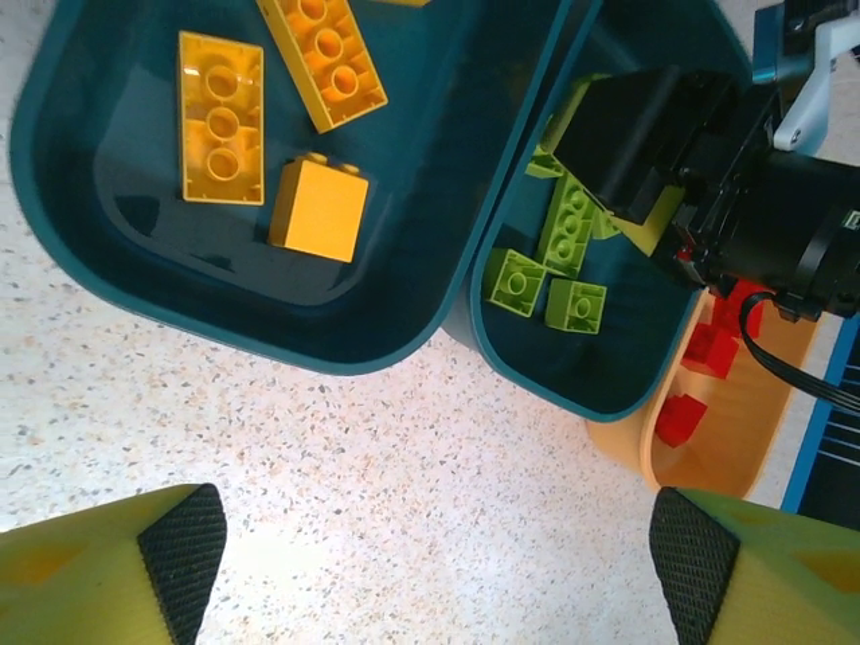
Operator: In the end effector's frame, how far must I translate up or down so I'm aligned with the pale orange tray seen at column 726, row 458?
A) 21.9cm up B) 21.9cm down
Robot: B)
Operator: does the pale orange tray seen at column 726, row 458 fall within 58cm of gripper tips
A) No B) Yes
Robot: B)
